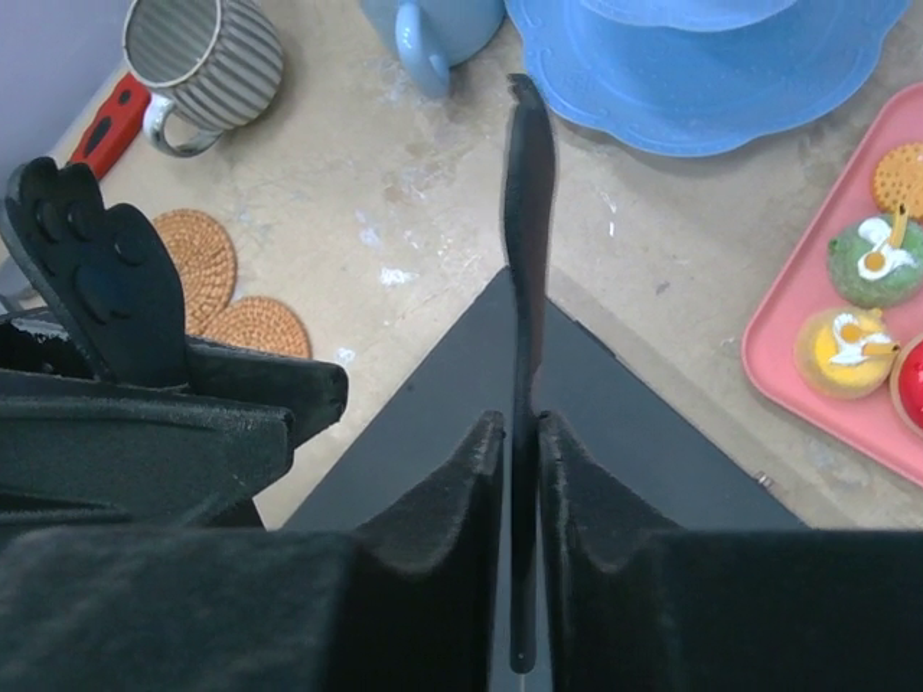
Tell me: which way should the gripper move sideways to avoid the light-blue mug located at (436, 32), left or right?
Right.

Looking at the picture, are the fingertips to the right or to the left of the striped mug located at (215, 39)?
Right.

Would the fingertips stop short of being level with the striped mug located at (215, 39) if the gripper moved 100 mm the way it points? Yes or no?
Yes.

